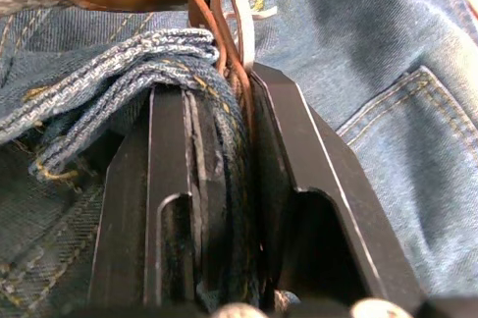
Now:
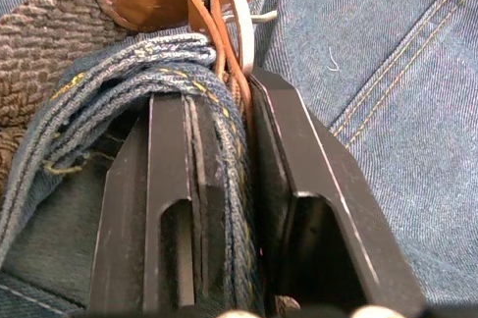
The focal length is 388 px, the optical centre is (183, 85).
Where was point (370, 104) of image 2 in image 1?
hidden
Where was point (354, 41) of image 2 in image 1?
hidden
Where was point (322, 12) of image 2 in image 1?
hidden
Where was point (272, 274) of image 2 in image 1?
on the gripper
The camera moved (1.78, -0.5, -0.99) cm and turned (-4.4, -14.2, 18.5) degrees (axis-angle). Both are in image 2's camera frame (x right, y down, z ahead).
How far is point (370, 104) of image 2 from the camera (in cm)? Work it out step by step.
In image 1: hidden, so can't triangulate
Depth by eye ~ 14.3 cm
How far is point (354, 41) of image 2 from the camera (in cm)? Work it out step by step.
In image 1: hidden, so can't triangulate
Depth by eye ~ 15.3 cm
